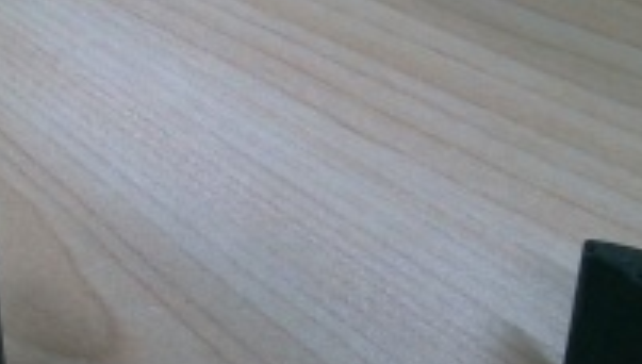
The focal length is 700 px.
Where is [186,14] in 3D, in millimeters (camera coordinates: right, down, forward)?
(-27, -33, 137)

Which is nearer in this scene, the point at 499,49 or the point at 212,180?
the point at 212,180

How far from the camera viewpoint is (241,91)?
12.8 cm

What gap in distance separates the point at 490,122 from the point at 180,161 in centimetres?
5.6

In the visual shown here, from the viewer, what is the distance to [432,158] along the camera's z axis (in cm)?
12.5

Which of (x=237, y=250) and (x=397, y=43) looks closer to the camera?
(x=237, y=250)

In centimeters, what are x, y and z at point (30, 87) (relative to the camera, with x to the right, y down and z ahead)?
(-5.3, -1.7, 12.3)

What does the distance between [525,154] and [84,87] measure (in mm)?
80

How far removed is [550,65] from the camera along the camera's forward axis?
140 millimetres

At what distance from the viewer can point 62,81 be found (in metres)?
0.125

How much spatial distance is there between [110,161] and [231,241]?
26 millimetres

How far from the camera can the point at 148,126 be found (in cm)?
12.2

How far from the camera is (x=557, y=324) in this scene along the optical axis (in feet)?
0.365

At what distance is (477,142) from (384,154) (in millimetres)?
17

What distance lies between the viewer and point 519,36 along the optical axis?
0.470ft

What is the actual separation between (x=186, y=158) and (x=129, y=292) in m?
0.026

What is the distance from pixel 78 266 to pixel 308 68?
0.185 ft

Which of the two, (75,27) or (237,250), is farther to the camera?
(75,27)

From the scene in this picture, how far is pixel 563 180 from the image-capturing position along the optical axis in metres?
0.126

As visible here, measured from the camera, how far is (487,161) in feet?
0.413

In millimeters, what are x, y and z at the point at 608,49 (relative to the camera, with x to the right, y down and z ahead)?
(54, -25, 144)
